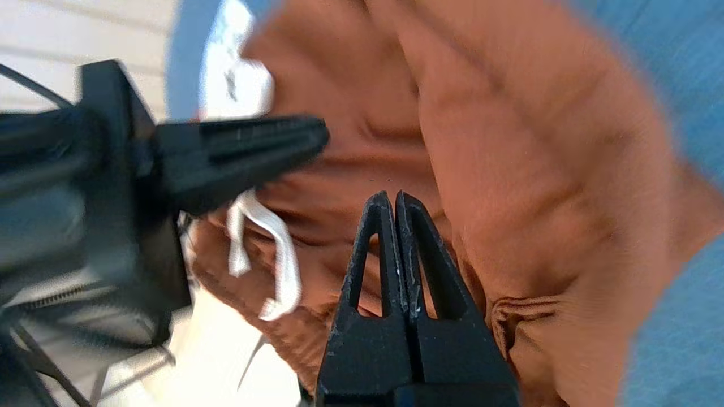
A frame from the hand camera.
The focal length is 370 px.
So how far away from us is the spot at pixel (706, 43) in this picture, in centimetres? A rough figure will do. ~14 centimetres
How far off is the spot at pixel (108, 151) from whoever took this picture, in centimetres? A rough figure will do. ~13 centimetres
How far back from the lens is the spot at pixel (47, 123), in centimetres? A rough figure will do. ~12 centimetres
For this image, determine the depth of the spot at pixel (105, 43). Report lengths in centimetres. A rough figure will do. ~92 centimetres
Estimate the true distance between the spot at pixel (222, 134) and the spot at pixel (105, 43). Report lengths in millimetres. ~1049 millimetres
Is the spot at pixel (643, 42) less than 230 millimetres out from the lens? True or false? true
